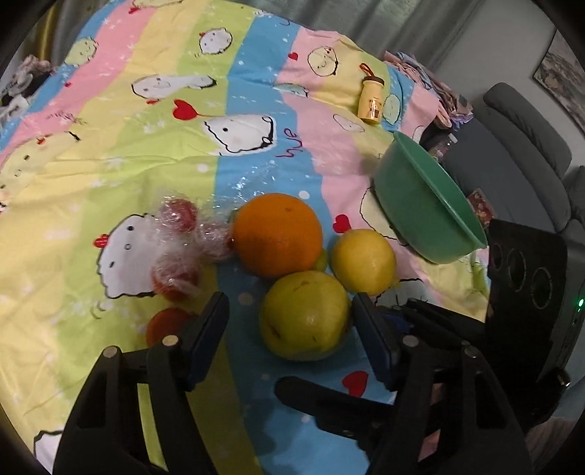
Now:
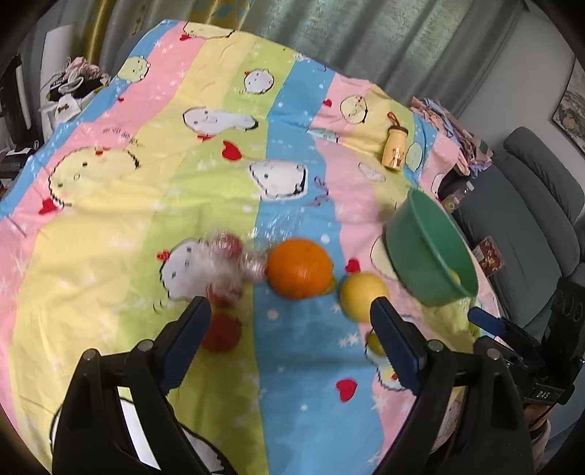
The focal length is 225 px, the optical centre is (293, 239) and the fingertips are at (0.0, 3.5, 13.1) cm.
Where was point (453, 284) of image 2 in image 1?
[466, 234]
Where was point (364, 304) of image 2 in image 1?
[363, 267]
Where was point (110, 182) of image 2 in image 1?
[44, 165]
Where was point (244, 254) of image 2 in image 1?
[200, 222]
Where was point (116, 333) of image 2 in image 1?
[58, 352]
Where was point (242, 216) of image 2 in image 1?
[198, 178]
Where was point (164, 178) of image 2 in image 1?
[104, 149]
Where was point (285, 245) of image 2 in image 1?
[256, 203]
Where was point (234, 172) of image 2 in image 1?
[186, 129]
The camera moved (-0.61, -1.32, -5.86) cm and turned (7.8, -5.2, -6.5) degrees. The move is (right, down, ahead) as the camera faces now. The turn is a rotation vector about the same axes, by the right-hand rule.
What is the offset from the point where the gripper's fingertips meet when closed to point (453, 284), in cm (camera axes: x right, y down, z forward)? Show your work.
Same point in image 1: (466, 234)
Lens distortion: large, but it has little effect on this depth
Without the rotation = (466, 234) rotated by (-7.8, 5.2, 6.5) degrees = (501, 288)
Shift in x = 501 − 453 = 48 px
Pixels from centre = 501 − 293 = 208 px
Depth = (focal length × move right − pixels from centre × move ahead) / shift = (225 × (-0.61) − 208 × (-5.86)) / 48 = (-137.25 − (-1218.88)) / 48 = 1081.63 / 48 = 22.5 cm
Right of the camera ≈ 20.2 cm
Down from the camera ≈ 5.8 cm
Offset = (right, down, depth) − fingertips = (20.2, 5.8, 22.5) − (0.0, 3.5, 13.1) = (20.2, 2.3, 9.4) cm
Would the fingertips close on that exact spot? no
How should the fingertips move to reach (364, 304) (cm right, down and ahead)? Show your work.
Same point in image 1: (363, 267)
Lens distortion: too large to triangulate
Depth ≈ 21.1 cm
Right of the camera ≈ 7.1 cm
Down from the camera ≈ 6.5 cm
Offset = (right, down, depth) − fingertips = (7.1, 6.5, 21.1) − (0.0, 3.5, 13.1) = (7.1, 3.0, 8.0) cm
Would the fingertips close on that exact spot? no
